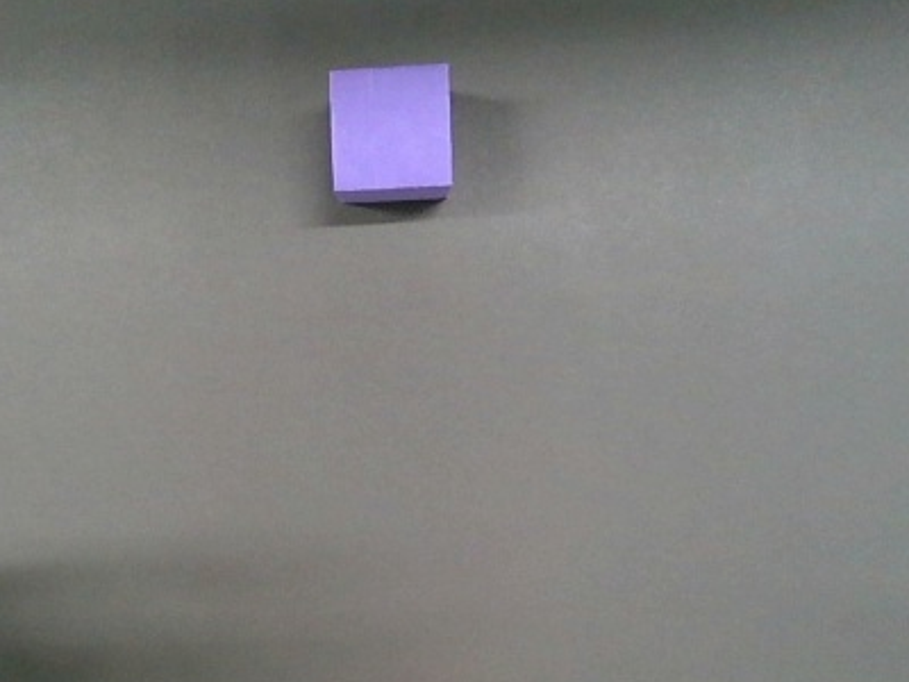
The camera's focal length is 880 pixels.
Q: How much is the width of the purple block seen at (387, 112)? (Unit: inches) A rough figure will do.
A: It measures about 2 inches.
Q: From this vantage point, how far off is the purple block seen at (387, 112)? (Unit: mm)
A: Its depth is about 444 millimeters.
